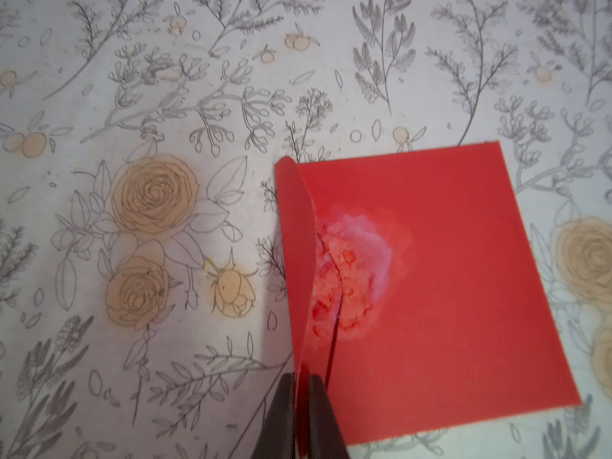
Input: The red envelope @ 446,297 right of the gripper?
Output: Yes.
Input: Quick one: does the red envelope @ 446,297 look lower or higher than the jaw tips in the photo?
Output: Higher.
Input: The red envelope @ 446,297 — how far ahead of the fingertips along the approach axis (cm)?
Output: 2.3
